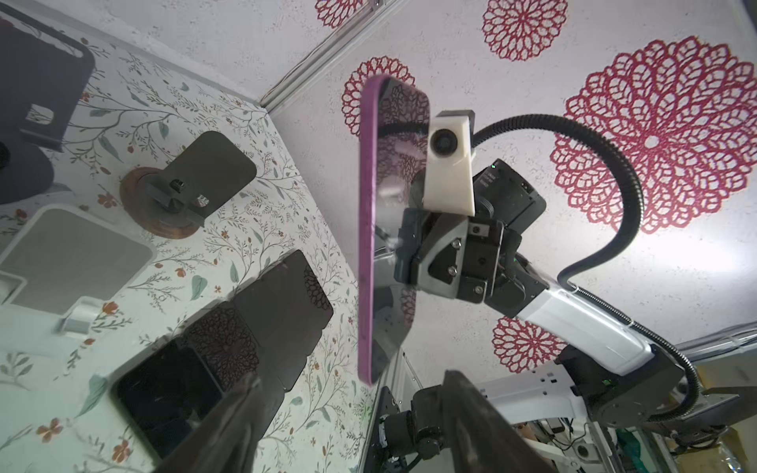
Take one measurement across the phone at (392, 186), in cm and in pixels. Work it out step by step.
Real span ≈ 14.0 cm
Endpoints: (388, 362), (395, 79)
Span in the image = √((395 − 388)² + (362 − 79)²) = 283 px
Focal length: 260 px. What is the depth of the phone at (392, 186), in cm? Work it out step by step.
Distance = focal length × real span ÷ span in the image = 260 × 14.0 ÷ 283 = 12.9 cm
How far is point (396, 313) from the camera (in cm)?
15.7
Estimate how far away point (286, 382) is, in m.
0.37
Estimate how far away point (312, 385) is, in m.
0.42
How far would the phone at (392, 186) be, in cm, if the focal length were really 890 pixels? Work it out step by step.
Distance = focal length × real span ÷ span in the image = 890 × 14.0 ÷ 283 = 44.0 cm
